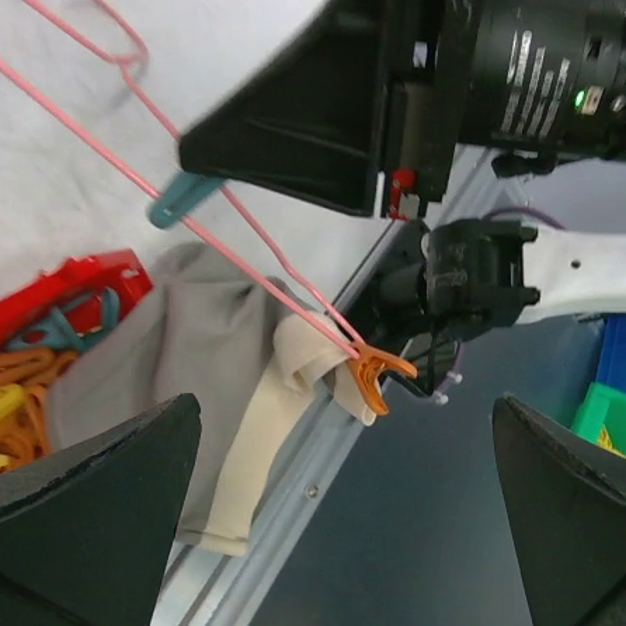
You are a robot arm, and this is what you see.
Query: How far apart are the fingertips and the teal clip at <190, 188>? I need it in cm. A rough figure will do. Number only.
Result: 13
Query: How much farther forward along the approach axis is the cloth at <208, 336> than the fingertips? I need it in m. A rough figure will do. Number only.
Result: 0.12
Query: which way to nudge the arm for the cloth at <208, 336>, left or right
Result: left
